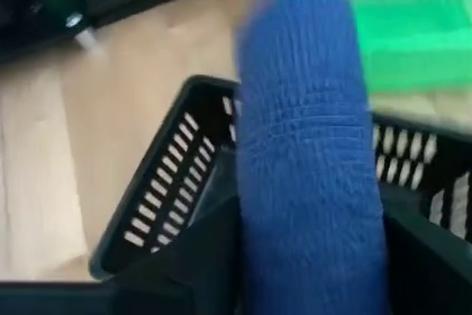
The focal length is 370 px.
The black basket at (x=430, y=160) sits 10.4cm from the gripper's fingertips.
